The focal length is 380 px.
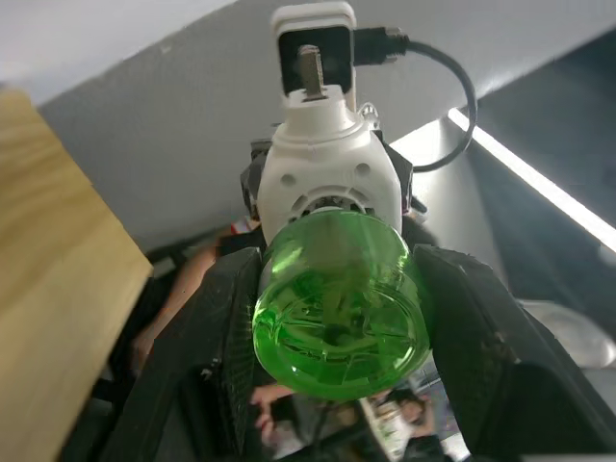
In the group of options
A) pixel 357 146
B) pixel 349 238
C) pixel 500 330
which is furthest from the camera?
pixel 357 146

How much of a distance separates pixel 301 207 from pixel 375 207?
0.026 metres

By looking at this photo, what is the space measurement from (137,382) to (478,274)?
0.066 metres

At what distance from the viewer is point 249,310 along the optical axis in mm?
85

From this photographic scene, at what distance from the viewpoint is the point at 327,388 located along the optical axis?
0.293 feet

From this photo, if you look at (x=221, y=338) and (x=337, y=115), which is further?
(x=337, y=115)

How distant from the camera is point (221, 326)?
66 millimetres

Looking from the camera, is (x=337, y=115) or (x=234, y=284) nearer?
(x=234, y=284)

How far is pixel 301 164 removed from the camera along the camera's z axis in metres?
0.130

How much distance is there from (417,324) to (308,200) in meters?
0.066

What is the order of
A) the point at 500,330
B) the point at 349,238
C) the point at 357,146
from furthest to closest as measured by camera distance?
the point at 357,146
the point at 349,238
the point at 500,330

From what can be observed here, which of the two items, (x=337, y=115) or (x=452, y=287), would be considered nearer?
(x=452, y=287)

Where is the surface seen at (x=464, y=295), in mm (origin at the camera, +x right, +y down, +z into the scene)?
(31, 13, 73)

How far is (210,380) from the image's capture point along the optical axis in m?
0.061

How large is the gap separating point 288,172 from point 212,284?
0.061 meters

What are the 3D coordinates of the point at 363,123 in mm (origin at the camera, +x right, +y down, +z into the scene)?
(21, -37, 135)

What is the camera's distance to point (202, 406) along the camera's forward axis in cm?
6.3

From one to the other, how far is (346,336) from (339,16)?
0.174 meters

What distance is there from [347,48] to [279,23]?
0.038 meters

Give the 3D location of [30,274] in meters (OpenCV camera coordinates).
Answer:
(-0.250, 0.044, 0.346)

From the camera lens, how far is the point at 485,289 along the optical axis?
0.072 m

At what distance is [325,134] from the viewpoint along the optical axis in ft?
0.418

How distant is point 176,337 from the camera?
0.216ft
